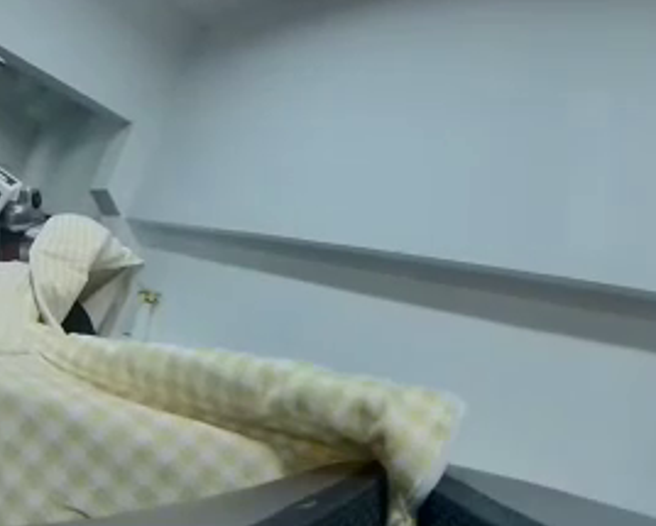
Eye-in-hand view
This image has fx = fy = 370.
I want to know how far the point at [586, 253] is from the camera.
Seen from the camera, the point at [586, 253] lies at a depth of 91.0 centimetres.
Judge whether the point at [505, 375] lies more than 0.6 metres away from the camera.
Yes.
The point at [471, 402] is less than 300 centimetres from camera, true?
Yes.
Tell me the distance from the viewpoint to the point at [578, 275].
The distance between the lens and the point at [578, 275] is 90.7 centimetres.
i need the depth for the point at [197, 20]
The camera sees the point at [197, 20] at a depth of 275.3 centimetres.
